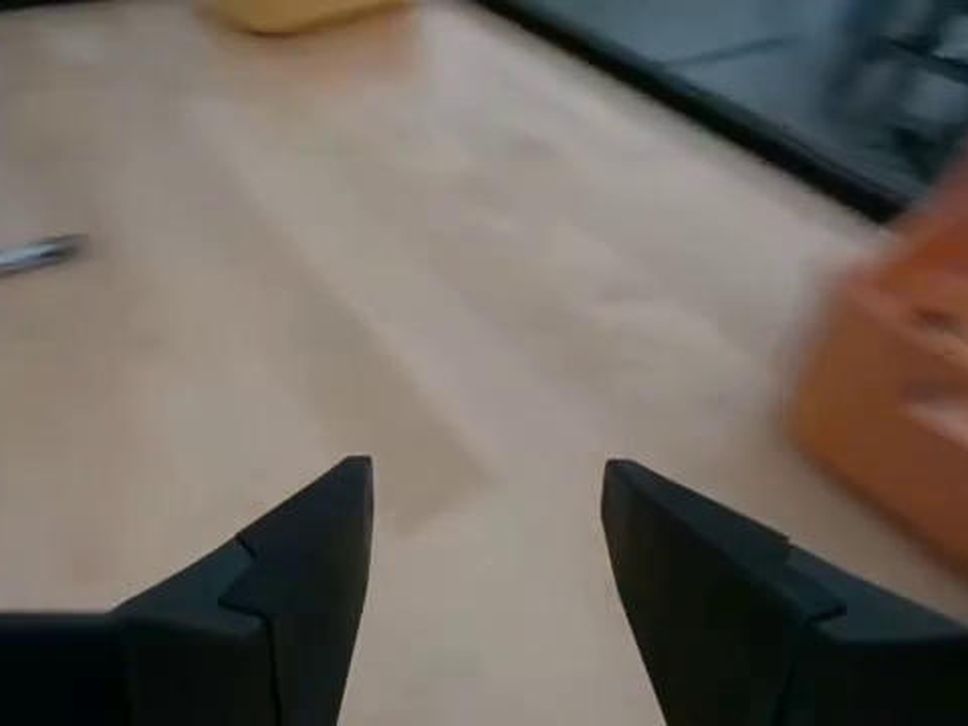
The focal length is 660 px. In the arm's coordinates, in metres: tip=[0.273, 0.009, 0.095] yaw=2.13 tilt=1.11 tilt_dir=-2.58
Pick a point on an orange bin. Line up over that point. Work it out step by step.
Orange bin: pixel (932, 406)
Spot straight below the gripper: (466, 693)
Error right in the image ≈ 0.147 m
Error up in the image ≈ 0.069 m
Image right, in the arm's axes = (cos(yaw), sin(yaw)) = (cos(2.13), sin(2.13)) = (-0.531, 0.848)
Image up, in the arm's axes = (-sin(yaw), cos(yaw)) = (-0.848, -0.531)
Move = error right · image right + error up · image up = 0.147 · (-0.531, 0.848) + 0.069 · (-0.848, -0.531) = (-0.137, 0.088) m
New position = tip + move = (0.273, 0.009) + (-0.137, 0.088) = (0.136, 0.097) m
Length of the move = √((-0.137)² + 0.088²) = 0.163 m
Lined up to begin with (within 0.02 m)? 0.163 ≥ 0.02, so no
